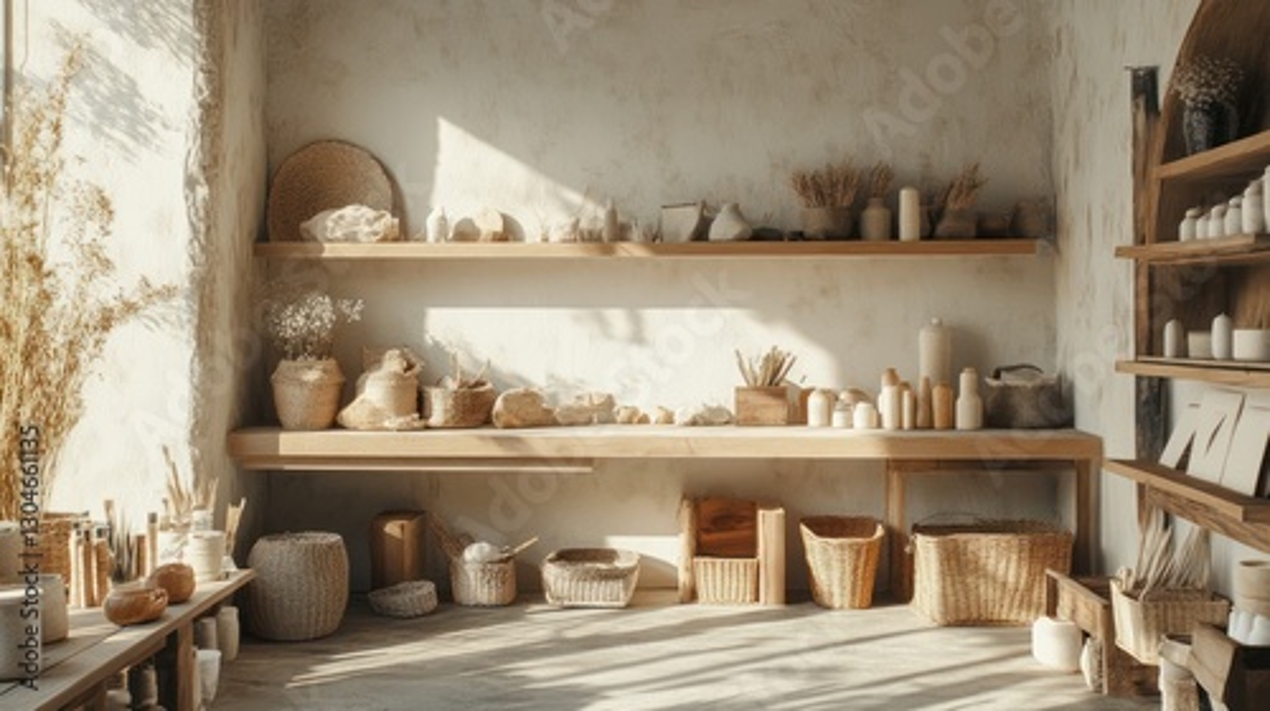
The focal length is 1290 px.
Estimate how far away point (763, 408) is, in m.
6.33
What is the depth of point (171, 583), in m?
4.44
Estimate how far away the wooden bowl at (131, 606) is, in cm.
408.6
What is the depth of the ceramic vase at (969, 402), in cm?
618.0
